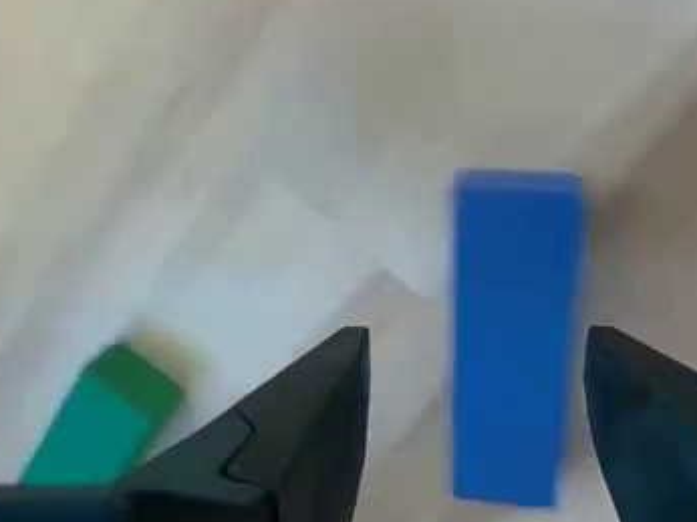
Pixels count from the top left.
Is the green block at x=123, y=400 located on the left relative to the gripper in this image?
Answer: Yep.
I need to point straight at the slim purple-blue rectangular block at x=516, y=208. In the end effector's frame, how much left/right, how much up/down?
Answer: Right 0.006 metres and up 0.022 metres.
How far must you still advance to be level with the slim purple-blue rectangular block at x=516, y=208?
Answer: 0.013 metres.
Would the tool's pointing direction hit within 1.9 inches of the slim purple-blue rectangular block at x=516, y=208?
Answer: Yep.
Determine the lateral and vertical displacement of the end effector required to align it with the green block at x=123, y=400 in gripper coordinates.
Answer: Left 0.083 metres and down 0.034 metres.
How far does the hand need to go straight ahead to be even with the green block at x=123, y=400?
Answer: 0.039 metres.
